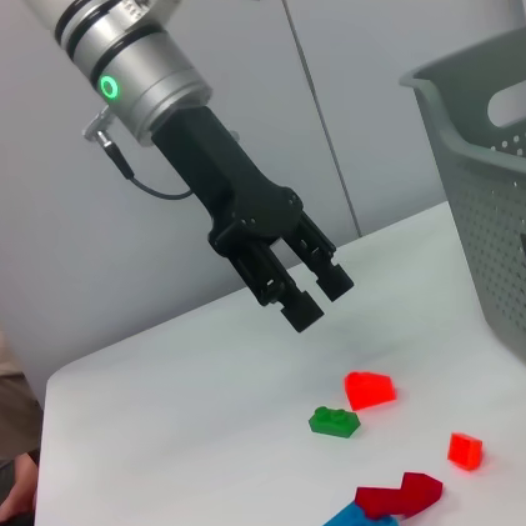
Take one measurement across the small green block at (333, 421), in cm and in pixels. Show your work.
True size ~ 3.4 cm
Opposite edges: (312, 418), (359, 426)
Size in pixels = sqrt((359 - 312)**2 + (426 - 418)**2) = 48 px
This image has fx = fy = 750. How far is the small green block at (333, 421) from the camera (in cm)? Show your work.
Depth = focal length * true size / size in pixels = 750 * 3.4 / 48 = 53.1 cm
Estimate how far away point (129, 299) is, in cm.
81.8
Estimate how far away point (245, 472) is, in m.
0.507
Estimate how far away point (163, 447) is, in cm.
57.4
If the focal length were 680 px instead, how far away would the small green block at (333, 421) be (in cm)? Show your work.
Depth = focal length * true size / size in pixels = 680 * 3.4 / 48 = 48.2 cm
